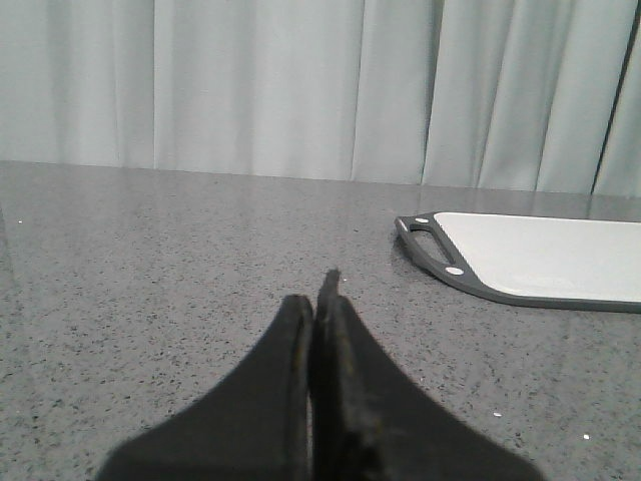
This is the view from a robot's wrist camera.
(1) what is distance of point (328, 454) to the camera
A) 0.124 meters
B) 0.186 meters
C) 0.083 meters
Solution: C)
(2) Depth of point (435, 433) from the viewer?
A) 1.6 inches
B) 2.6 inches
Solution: B)
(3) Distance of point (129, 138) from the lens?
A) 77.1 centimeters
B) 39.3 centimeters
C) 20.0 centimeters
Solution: A)
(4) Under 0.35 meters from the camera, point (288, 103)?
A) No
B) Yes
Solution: A)
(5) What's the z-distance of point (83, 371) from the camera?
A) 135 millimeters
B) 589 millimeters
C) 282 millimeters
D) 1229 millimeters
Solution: C)
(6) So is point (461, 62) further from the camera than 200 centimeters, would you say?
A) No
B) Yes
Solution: A)
